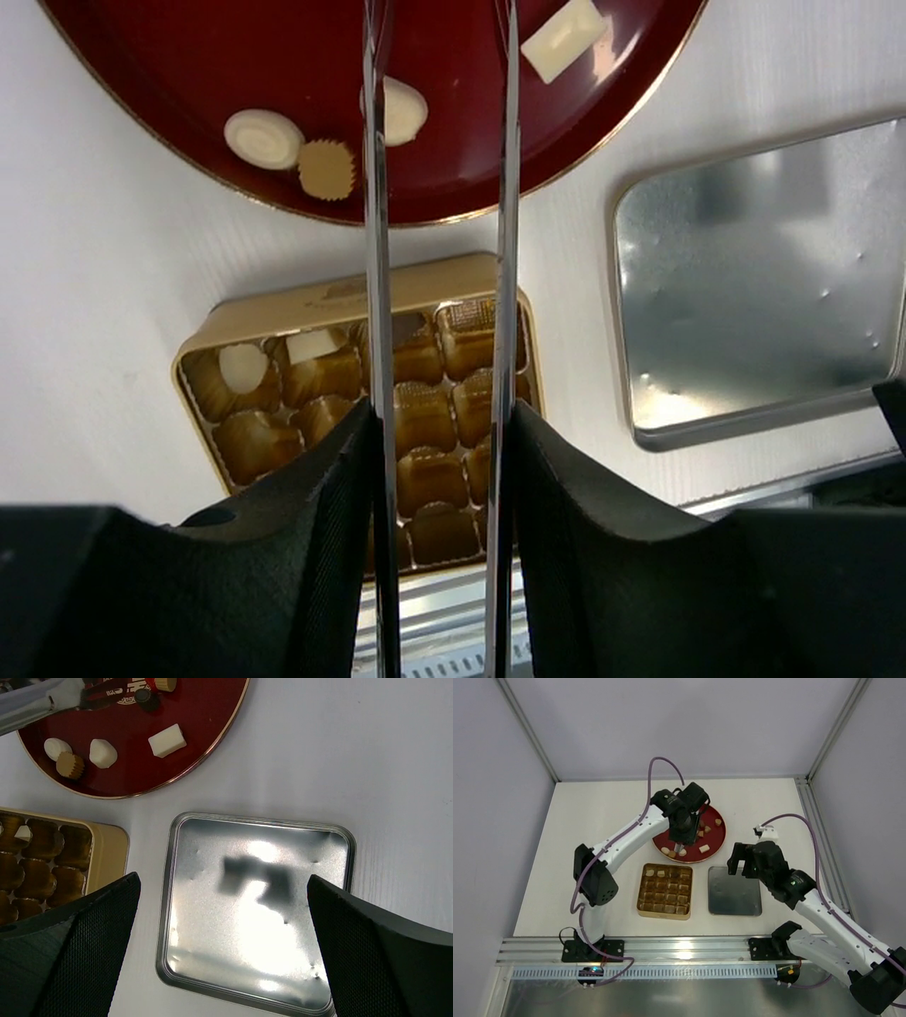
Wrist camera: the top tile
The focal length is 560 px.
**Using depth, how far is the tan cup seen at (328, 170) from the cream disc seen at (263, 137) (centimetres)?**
about 3.3 cm

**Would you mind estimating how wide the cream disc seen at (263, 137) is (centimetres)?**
about 3.5 cm

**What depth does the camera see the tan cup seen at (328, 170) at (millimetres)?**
about 268 mm

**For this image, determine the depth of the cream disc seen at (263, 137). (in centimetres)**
about 26.4 cm

